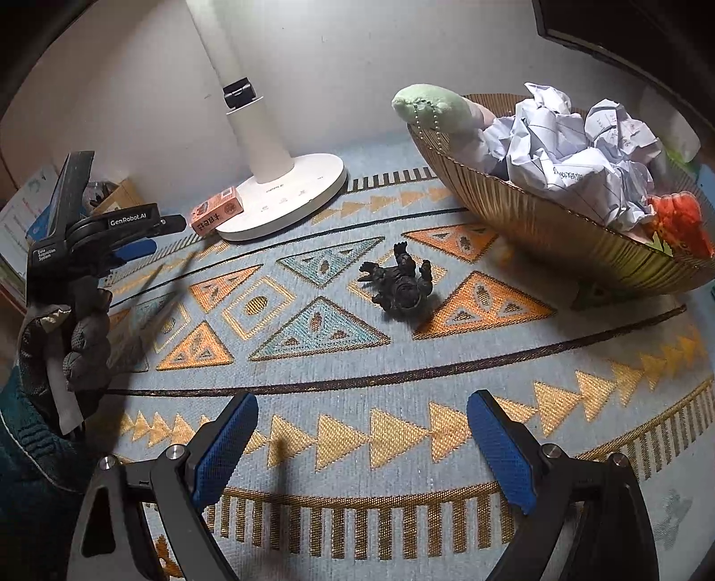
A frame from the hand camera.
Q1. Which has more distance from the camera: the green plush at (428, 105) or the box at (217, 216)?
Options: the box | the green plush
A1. the box

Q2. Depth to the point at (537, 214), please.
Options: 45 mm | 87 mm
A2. 87 mm

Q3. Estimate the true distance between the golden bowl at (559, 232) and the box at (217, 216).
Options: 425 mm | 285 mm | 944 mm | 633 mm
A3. 285 mm

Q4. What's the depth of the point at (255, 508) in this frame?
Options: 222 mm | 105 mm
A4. 105 mm

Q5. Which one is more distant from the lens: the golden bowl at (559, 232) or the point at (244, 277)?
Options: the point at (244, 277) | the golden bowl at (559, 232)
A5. the point at (244, 277)

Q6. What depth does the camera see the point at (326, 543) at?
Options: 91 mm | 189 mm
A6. 91 mm

